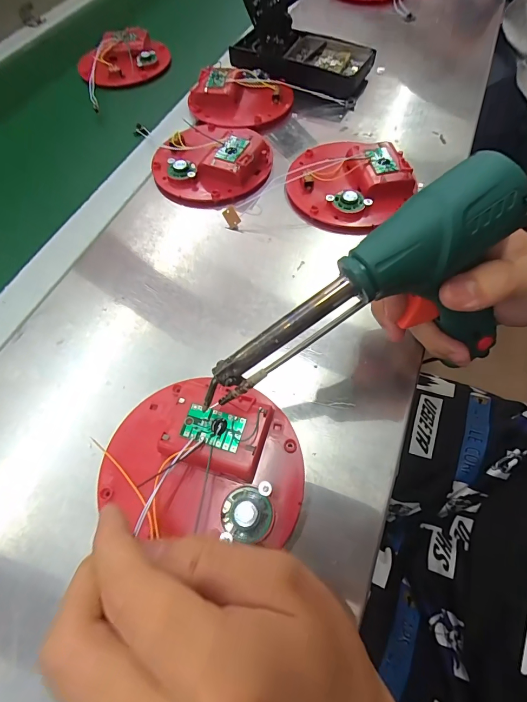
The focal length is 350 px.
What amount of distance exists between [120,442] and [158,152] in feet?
0.994

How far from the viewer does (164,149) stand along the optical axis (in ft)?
1.188

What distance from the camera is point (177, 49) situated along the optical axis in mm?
839

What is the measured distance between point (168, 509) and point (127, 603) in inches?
3.93

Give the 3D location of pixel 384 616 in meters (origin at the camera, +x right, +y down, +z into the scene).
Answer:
(0.098, 0.214, 0.282)

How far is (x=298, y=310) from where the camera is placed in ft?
0.578

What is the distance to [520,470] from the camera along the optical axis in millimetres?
311

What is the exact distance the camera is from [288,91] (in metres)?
0.409

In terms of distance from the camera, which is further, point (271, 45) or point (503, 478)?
point (271, 45)

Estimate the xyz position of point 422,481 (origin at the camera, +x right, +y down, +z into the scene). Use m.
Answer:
(0.153, 0.125, 0.335)

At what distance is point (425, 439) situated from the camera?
33.7 cm

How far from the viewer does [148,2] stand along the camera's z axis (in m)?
0.789

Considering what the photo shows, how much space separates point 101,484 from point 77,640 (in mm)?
104

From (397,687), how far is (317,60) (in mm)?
636

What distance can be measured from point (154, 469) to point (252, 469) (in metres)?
0.059

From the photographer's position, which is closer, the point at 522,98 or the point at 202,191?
the point at 202,191

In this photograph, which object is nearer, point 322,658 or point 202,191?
point 322,658

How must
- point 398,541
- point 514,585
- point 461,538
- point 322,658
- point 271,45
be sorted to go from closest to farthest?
point 322,658, point 514,585, point 461,538, point 398,541, point 271,45

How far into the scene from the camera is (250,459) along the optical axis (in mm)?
202

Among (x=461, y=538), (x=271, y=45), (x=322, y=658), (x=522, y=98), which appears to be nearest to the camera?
(x=322, y=658)

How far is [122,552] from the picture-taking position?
127 millimetres

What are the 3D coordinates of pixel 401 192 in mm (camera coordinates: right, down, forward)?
(127, -145, 320)

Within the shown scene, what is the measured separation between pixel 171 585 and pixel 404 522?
29.2 cm
